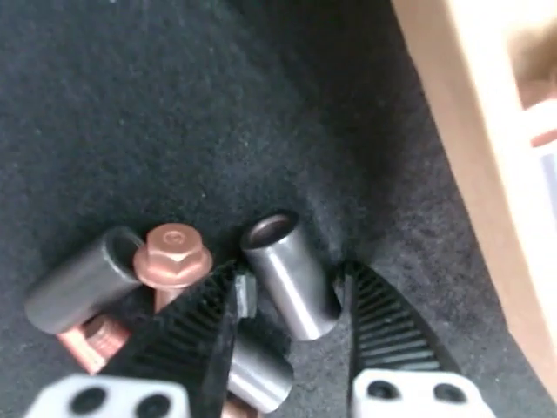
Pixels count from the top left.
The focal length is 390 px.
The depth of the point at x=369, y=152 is 105 mm.
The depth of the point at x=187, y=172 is 108 mm.
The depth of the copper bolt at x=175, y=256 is 112 mm.
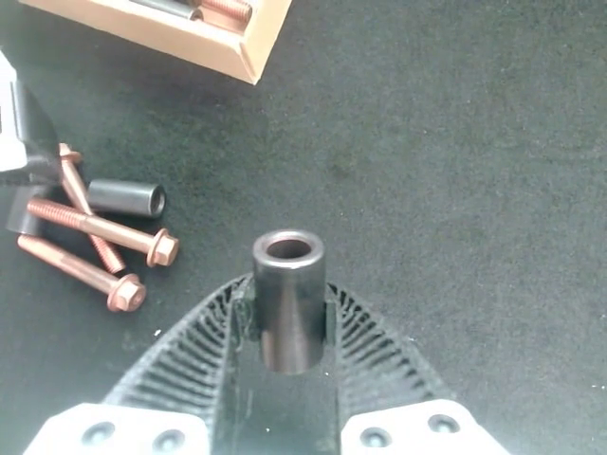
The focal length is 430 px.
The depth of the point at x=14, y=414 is 223 mm.
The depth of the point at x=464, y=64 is 232 mm.
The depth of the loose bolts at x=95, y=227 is 219 mm.
